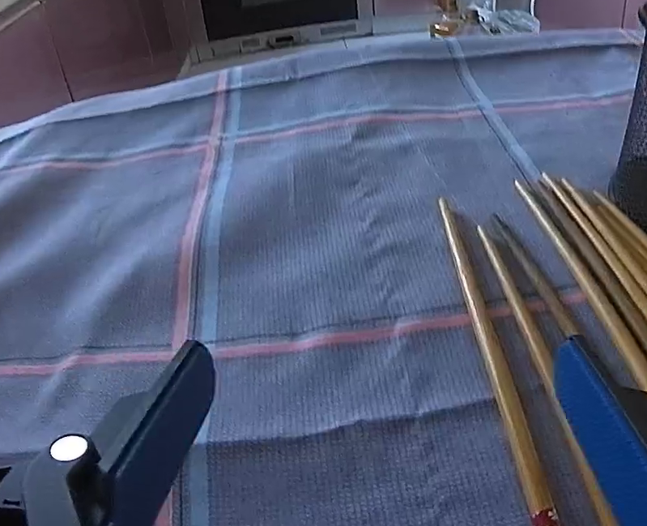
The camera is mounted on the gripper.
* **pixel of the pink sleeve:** not in view
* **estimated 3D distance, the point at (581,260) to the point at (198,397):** 0.16m
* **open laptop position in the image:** no open laptop visible
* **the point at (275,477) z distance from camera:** 0.15m
